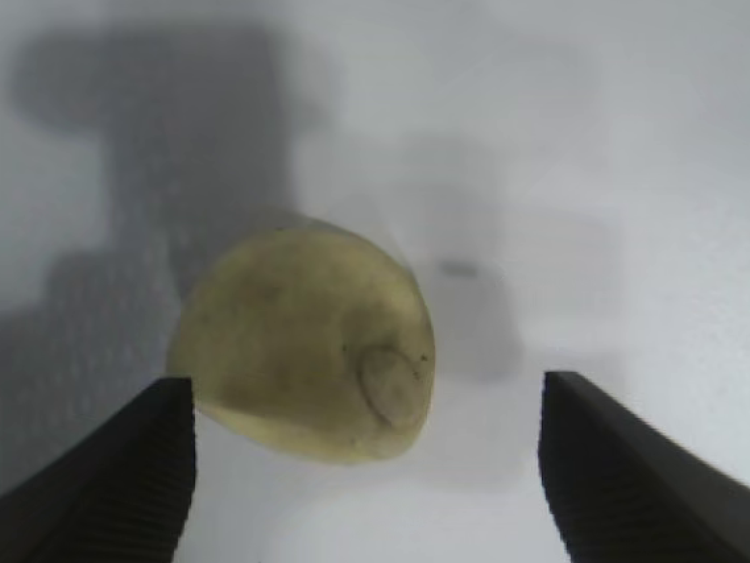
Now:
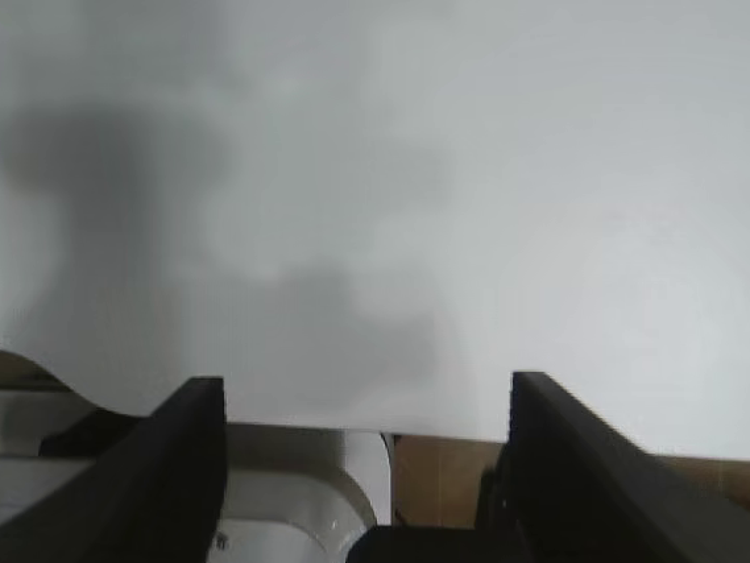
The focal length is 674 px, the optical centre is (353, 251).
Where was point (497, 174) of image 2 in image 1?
out of view
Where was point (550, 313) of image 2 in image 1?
out of view
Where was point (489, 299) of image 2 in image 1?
out of view
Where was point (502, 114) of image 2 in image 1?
out of view
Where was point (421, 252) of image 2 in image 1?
out of view
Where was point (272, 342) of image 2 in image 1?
out of view
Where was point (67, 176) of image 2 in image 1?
out of view
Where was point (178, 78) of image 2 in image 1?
out of view
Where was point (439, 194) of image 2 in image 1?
out of view
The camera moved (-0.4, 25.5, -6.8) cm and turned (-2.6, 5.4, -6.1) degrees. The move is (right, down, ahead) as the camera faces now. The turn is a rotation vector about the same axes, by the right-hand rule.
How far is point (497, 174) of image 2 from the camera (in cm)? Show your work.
Same point in image 1: out of view, so can't triangulate
Depth by eye ≈ 25.6 cm
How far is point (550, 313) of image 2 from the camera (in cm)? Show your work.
Same point in image 1: out of view, so can't triangulate
Depth by eye ≈ 25.5 cm
